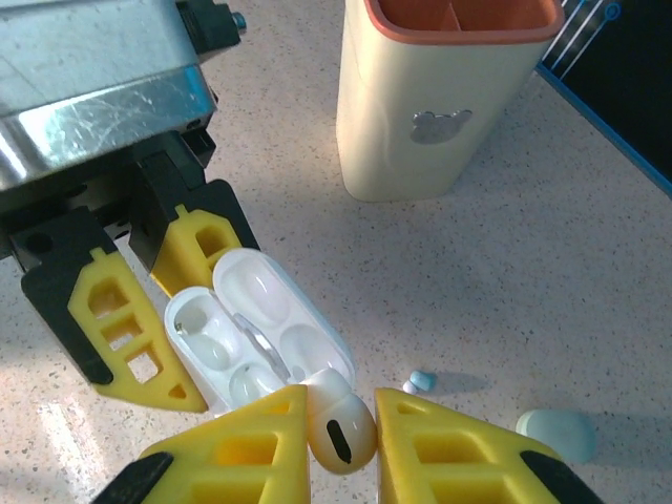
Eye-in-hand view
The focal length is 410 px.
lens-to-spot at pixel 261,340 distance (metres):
0.133
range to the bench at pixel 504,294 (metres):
0.405
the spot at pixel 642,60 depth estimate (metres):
0.465
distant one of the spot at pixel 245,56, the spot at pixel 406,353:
spot at pixel 245,56
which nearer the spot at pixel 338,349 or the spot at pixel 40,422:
spot at pixel 338,349
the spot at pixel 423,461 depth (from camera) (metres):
0.071
